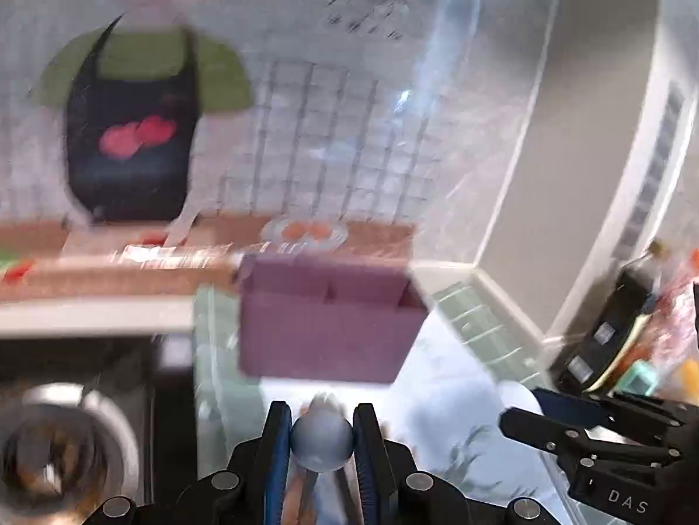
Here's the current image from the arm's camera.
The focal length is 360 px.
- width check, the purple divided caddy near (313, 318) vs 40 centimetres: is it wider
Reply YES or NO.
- NO
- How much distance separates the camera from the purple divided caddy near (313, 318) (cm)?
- Around 32.9 centimetres.
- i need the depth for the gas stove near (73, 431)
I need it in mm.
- Roughly 237 millimetres from the viewpoint.
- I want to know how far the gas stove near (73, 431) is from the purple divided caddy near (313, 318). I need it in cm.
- Estimated: 23.9 centimetres.
